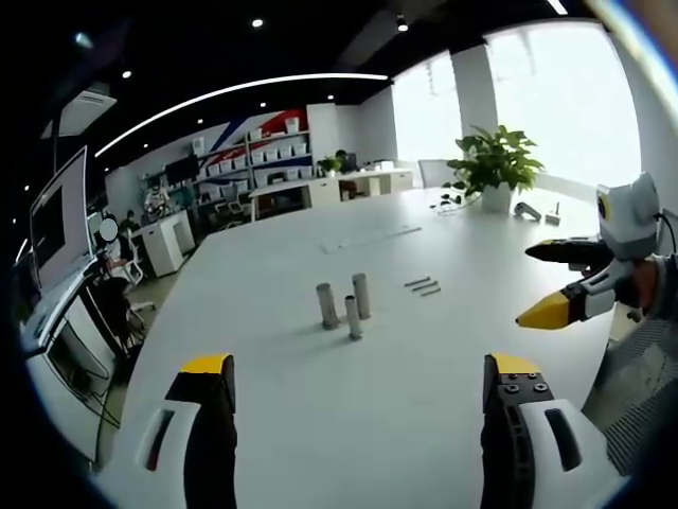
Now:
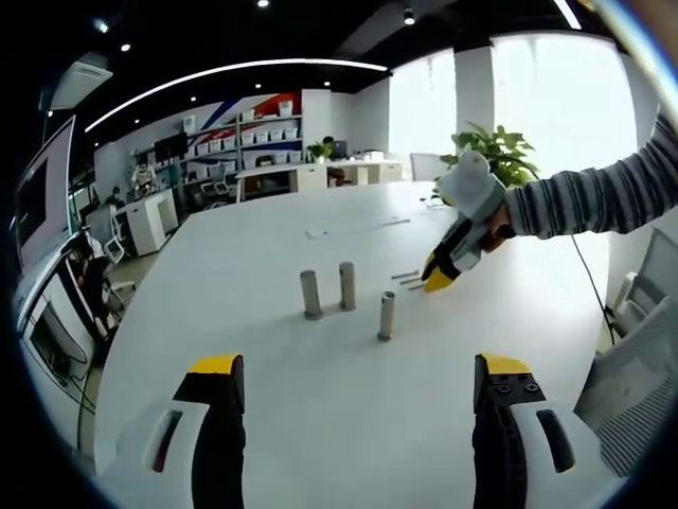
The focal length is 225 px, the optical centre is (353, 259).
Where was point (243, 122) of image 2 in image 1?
[251, 141]
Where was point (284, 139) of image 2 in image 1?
[294, 155]
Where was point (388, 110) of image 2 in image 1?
[393, 119]
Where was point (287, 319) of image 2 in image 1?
[305, 330]
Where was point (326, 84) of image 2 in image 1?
[330, 97]
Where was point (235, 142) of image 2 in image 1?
[246, 161]
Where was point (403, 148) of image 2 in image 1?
[411, 156]
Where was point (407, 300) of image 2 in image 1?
[420, 306]
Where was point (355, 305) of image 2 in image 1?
[370, 314]
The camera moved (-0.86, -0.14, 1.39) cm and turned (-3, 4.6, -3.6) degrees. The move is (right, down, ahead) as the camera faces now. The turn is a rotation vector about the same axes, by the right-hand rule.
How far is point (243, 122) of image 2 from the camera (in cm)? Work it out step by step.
Same point in image 1: (251, 141)
Lens distortion: too large to triangulate
Depth by eye ≈ 382.7 cm
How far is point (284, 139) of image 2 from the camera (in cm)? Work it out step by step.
Same point in image 1: (294, 155)
Lens distortion: too large to triangulate
Depth by eye ≈ 435.6 cm
